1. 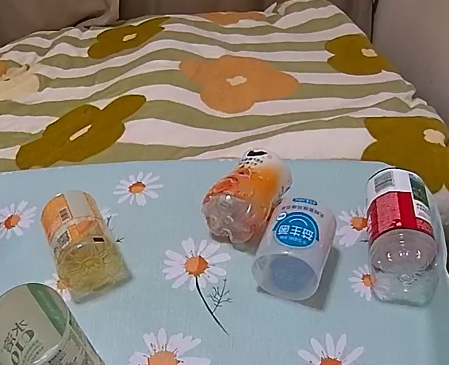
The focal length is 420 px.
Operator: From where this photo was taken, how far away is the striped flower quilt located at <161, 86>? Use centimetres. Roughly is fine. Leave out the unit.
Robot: 96
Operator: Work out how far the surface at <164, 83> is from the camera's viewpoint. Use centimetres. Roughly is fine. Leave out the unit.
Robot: 97
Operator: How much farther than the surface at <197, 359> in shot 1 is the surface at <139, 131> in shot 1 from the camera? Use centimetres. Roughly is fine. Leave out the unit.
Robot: 52
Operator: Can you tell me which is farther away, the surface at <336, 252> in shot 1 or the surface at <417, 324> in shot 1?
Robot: surface at <336, 252> in shot 1
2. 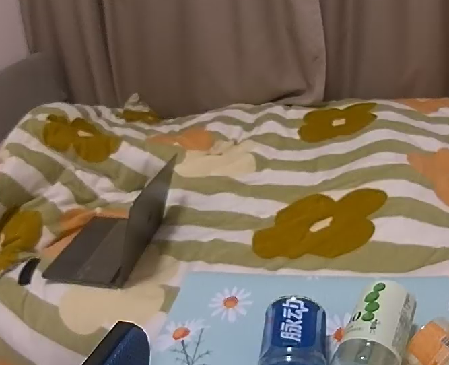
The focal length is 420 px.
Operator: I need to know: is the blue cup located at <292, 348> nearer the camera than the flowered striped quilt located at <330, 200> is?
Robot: Yes.
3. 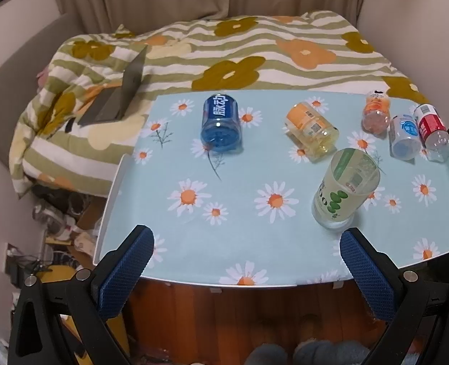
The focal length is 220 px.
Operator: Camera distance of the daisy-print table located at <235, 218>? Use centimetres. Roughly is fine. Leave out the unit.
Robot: 32
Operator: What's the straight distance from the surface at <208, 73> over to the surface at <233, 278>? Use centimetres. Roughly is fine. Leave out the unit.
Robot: 82
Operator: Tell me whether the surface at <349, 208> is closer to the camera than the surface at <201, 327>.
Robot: Yes.
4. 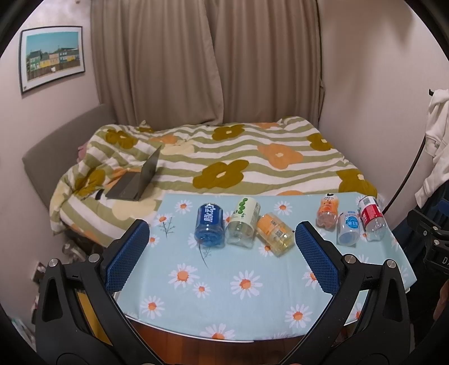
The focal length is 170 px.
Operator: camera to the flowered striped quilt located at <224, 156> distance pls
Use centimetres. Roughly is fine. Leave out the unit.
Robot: 106
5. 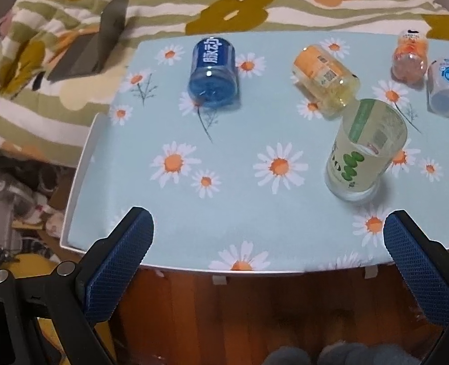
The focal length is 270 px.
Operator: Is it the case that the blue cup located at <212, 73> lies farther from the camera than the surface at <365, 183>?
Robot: Yes.
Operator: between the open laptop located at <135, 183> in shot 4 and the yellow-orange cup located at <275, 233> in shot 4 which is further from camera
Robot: open laptop
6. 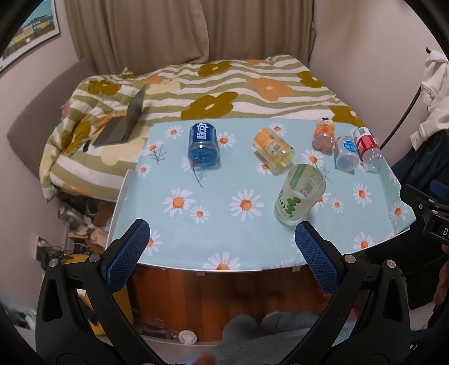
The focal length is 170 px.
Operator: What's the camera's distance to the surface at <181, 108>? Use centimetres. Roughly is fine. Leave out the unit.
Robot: 87
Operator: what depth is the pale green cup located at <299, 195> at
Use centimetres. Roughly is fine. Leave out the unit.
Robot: 22
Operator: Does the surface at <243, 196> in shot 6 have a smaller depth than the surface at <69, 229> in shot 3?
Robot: Yes.
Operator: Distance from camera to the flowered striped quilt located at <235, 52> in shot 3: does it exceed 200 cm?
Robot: No.
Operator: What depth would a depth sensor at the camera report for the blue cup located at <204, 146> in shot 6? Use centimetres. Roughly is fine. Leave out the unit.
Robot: 35
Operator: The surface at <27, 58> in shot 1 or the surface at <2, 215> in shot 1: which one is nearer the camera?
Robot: surface at <2, 215> in shot 1
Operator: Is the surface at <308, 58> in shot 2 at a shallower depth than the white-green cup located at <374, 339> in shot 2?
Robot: No.
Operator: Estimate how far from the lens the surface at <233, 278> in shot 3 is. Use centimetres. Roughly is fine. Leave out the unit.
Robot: 27
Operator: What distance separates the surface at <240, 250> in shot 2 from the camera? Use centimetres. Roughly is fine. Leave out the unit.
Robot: 88
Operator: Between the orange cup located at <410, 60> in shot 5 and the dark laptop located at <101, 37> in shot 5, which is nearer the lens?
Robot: orange cup
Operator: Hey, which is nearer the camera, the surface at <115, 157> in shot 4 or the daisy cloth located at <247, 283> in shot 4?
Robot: daisy cloth located at <247, 283> in shot 4
